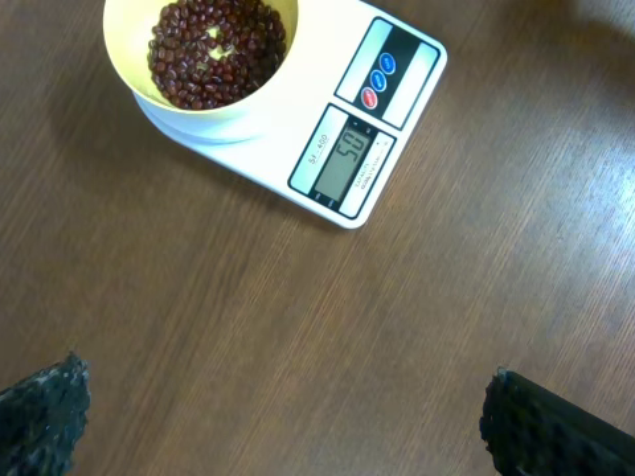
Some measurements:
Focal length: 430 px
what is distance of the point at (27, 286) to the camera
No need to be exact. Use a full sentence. Seen from the camera, the point at (27, 286) lies at a depth of 32 centimeters.
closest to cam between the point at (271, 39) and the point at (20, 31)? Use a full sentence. Looking at the point at (271, 39) and the point at (20, 31), what sits nearer the lens is the point at (271, 39).
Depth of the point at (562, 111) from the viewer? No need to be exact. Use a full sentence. Seen from the camera, the point at (562, 111) lies at a depth of 33 centimeters.
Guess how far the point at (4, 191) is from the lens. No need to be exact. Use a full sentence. From the viewpoint of this photo, the point at (4, 191) is 33 centimeters away.
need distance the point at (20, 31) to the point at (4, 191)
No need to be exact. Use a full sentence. The vector from the point at (20, 31) to the point at (4, 191) has a length of 14 centimeters.
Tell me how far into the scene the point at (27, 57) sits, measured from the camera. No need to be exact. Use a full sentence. From the lens, the point at (27, 57) is about 34 centimeters away.
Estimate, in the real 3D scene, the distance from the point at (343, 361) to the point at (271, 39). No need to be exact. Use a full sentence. In the real scene, the point at (343, 361) and the point at (271, 39) are separated by 23 centimeters, point to point.
